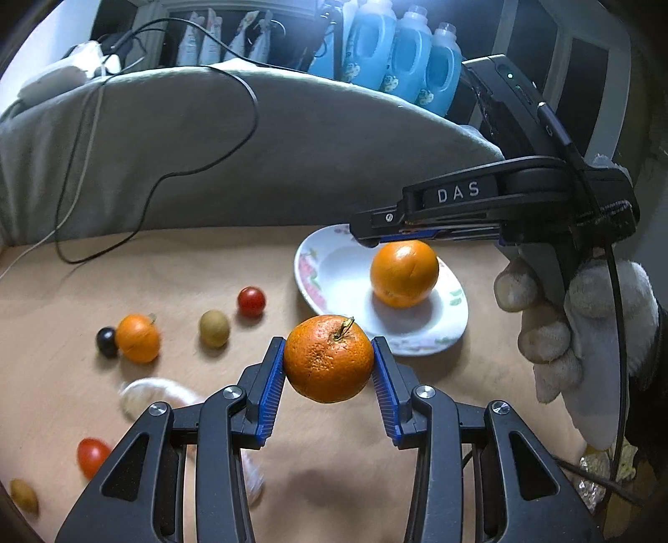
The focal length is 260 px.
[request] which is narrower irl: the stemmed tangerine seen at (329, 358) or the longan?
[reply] The longan.
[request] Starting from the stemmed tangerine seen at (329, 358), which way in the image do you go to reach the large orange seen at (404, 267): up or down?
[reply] Up.
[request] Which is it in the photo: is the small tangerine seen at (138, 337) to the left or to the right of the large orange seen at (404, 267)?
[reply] Left.
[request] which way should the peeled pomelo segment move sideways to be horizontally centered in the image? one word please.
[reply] Right.
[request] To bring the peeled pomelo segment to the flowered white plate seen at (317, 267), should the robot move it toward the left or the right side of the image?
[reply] Right.
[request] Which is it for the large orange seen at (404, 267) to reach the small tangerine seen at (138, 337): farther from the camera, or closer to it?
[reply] Closer.
